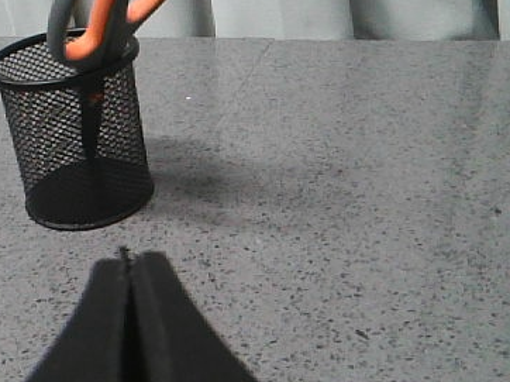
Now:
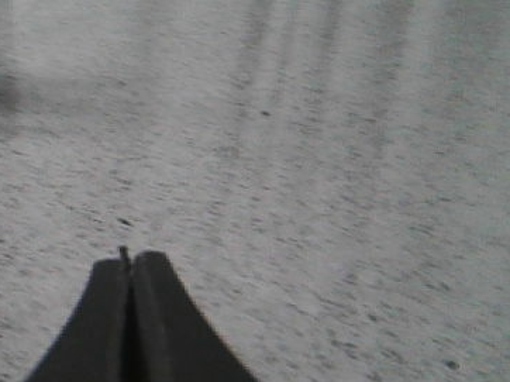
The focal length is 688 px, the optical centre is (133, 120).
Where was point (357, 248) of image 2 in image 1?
out of view
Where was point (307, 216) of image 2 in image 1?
out of view
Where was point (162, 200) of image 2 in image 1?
[396, 311]
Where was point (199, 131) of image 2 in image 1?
[426, 231]
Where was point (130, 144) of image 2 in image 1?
[356, 243]
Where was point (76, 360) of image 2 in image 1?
on the gripper
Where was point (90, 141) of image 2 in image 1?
[316, 238]
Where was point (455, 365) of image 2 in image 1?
out of view
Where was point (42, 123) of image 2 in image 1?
[267, 216]
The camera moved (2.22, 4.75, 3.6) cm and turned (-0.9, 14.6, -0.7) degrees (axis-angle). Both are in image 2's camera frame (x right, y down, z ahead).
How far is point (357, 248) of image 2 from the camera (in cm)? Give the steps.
Match in image 1: out of view, so can't triangulate
Estimated depth ≈ 26.8 cm
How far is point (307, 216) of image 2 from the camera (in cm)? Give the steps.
Match in image 1: out of view, so can't triangulate
Estimated depth ≈ 28.7 cm
